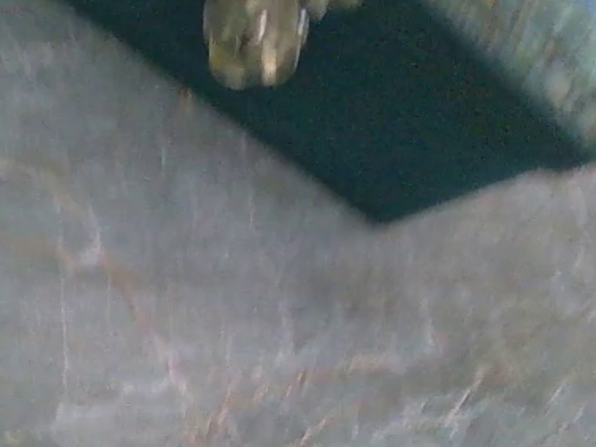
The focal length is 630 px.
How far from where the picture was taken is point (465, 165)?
0.17m

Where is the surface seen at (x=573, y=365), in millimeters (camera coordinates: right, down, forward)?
(108, 56, 253)

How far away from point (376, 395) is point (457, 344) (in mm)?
42

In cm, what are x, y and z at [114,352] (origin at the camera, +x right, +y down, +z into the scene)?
(-4.5, 3.1, 14.6)

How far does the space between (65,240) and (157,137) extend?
4.0 centimetres

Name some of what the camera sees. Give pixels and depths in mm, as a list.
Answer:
- small brassy clasp [278, 0]: 134 mm

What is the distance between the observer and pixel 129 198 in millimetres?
159

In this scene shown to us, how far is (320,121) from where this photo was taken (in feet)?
0.56

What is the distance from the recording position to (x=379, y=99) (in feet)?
0.51

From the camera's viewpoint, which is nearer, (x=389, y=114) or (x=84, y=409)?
(x=84, y=409)

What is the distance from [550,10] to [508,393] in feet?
0.44

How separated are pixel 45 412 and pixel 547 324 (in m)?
0.19

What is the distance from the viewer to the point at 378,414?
0.619 ft

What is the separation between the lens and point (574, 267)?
0.27 m

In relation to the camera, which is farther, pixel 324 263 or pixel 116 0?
pixel 324 263

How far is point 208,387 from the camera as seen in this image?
0.16m

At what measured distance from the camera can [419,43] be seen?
5.37 inches
